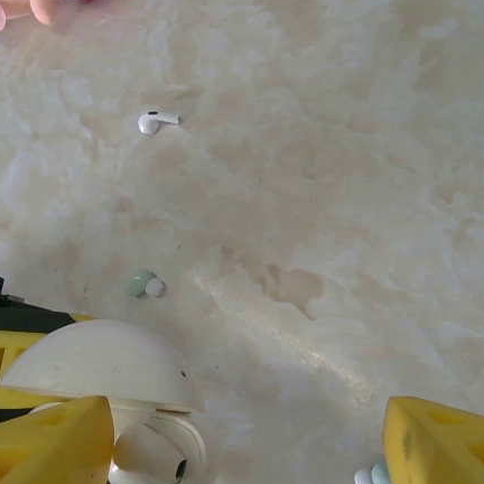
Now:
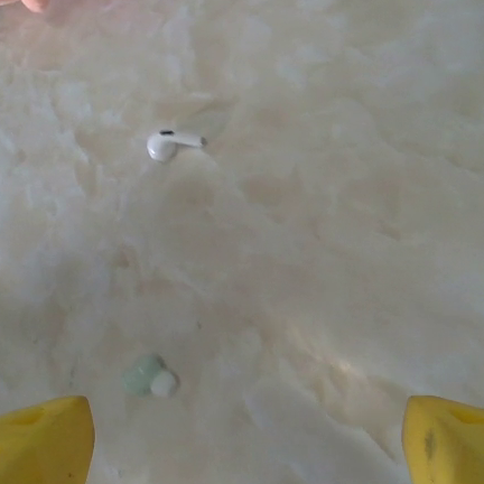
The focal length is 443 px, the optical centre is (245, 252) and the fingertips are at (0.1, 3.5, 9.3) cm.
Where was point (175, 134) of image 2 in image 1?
[159, 114]
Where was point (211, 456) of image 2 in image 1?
[188, 332]
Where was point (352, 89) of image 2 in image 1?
[284, 80]
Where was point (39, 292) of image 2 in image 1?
[56, 235]
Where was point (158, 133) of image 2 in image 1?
[146, 114]
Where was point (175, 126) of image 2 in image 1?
[159, 108]
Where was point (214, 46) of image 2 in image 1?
[186, 51]
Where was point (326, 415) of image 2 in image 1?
[267, 297]
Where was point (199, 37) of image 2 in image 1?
[175, 44]
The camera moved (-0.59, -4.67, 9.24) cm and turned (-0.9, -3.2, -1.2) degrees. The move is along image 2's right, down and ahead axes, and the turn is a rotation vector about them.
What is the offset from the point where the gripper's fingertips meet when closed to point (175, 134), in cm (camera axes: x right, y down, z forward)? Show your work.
Same point in image 1: (159, 114)
Lens distortion: small
Without the rotation = (159, 114) rotated by (0.9, 3.2, 1.2) degrees = (187, 106)
Disparity in y = 106 − 134 = -28 px
Pixels from centre = 106 − 252 = -146 px
Depth = (focal length × move down − pixels from centre × move ahead) ÷ disparity = (443 × (-4.67) − (-146) × 9.24) ÷ (-28) = (-2068.81 − (-1349.04)) ÷ (-28) = -719.77 ÷ (-28) = 25.7 cm
Right of the camera = (x − centre x) × depth ÷ focal length = (175 − 245) × 25.7 ÷ 443 = -4.1 cm
Down from the camera = (y − centre y) × depth ÷ focal length = (134 − 252) × 25.7 ÷ 443 = -6.8 cm
Offset = (right, down, depth) − fingertips = (-4.1, -6.8, 25.7) − (0.1, 3.5, 9.3) = (-4.2, -10.3, 16.4) cm
Between the fingers? no
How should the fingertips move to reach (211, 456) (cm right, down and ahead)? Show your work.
Same point in image 1: (188, 332)
Lens distortion: small
Without the rotation = (188, 332) rotated by (0.9, 3.2, 1.2) degrees = (212, 323)
Disparity in y = 323 − 456 = -133 px
Pixels from centre = 323 − 252 = 71 px
Depth = (focal length × move down − pixels from centre × move ahead) ÷ disparity = (443 × (-4.67) − 71 × 9.24) ÷ (-133) = (-2068.81 − 656.04) ÷ (-133) = -2724.85 ÷ (-133) = 20.5 cm
Right of the camera = (x − centre x) × depth ÷ focal length = (211 − 245) × 20.5 ÷ 443 = -1.6 cm
Down from the camera = (y − centre y) × depth ÷ focal length = (456 − 252) × 20.5 ÷ 443 = 9.4 cm
Offset = (right, down, depth) − fingertips = (-1.6, 9.4, 20.5) − (0.1, 3.5, 9.3) = (-1.7, 5.9, 11.2) cm
Between the fingers? no
